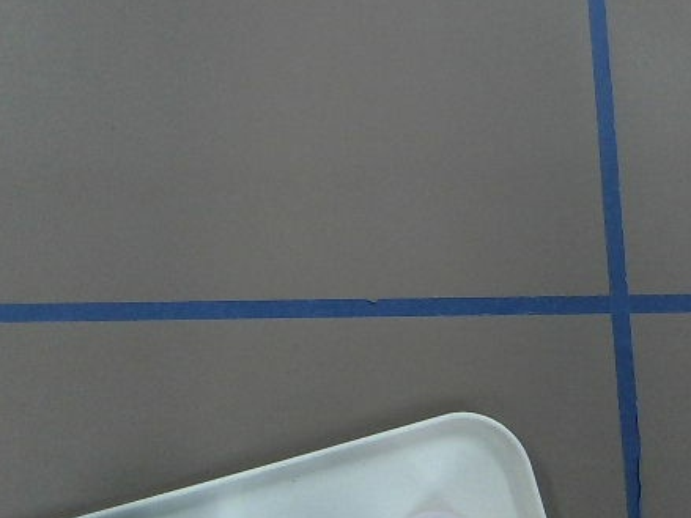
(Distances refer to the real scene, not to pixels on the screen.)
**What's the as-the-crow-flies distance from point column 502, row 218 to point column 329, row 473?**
163 millimeters.

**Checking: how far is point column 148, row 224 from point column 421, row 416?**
181 millimeters.

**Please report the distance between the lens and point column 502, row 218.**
399 millimeters.

